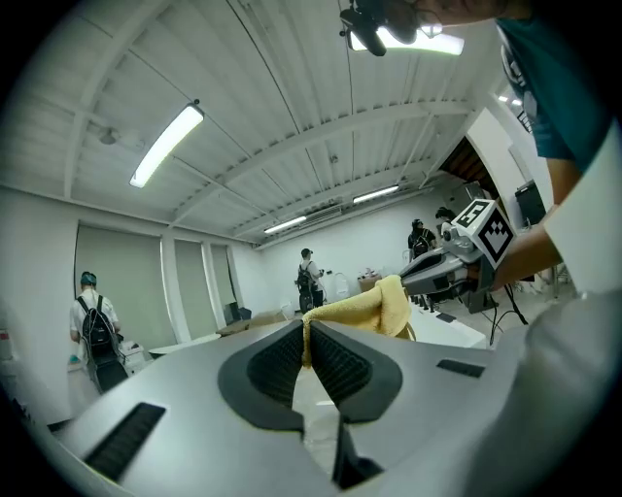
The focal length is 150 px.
estimated depth of pixel column 391, row 195: 4.41 m
more distant: pixel column 193, row 324 or pixel column 360, row 263: Pixel column 360, row 263
estimated depth of pixel column 398, row 159: 2.77 m
